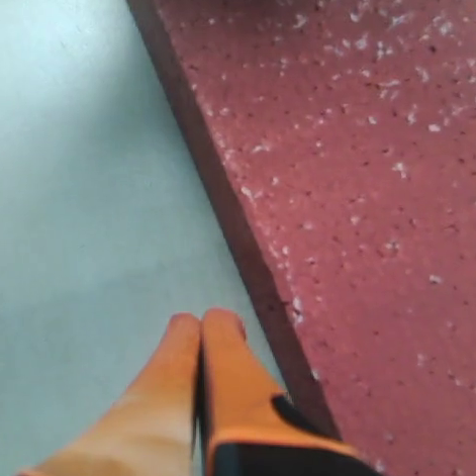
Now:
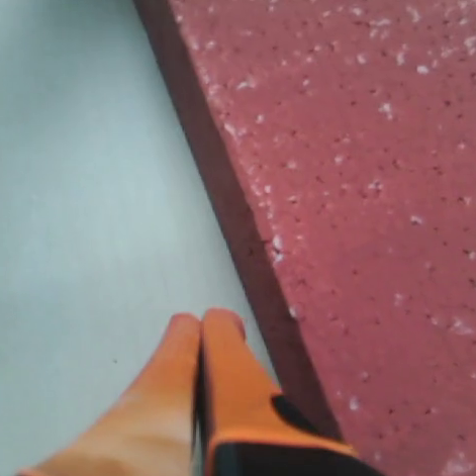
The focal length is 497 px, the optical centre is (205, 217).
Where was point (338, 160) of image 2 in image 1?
[353, 220]
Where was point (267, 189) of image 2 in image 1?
[285, 250]
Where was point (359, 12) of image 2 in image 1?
[368, 74]
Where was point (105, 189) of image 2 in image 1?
[128, 247]
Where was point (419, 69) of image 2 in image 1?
[431, 127]
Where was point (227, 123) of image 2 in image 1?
[244, 186]
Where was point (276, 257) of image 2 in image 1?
[296, 318]
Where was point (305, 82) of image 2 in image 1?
[318, 144]
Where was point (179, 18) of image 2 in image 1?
[194, 87]
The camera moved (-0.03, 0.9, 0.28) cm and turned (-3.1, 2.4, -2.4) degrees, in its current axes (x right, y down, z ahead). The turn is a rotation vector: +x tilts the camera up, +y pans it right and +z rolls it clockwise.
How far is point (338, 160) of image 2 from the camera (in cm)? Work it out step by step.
Same point in image 1: (353, 220)
Lens distortion: small
Corrected for the turn = (353, 220) rotated by (3.1, -2.4, 2.4) degrees = (331, 199)
Parallax in y = 199 − 160 = 39 px
Pixels from centre = 199 − 217 = -18 px
Depth = (focal length × move down − pixels from centre × move ahead) / parallax = (497 × 0.9 − (-18) × 0.28) / 39 = (447.3 − (-5.04)) / 39 = 452.34 / 39 = 11.6 cm
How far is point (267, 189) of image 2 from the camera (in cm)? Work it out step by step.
Same point in image 1: (285, 250)
Lens distortion: small
Corrected for the turn = (285, 250) rotated by (3.1, -2.4, 2.4) degrees = (263, 226)
Parallax in y = 226 − 189 = 37 px
Pixels from centre = 226 − 217 = 9 px
Depth = (focal length × move down − pixels from centre × move ahead) / parallax = (497 × 0.9 − 9 × 0.28) / 37 = (447.3 − 2.52) / 37 = 444.78 / 37 = 12.0 cm
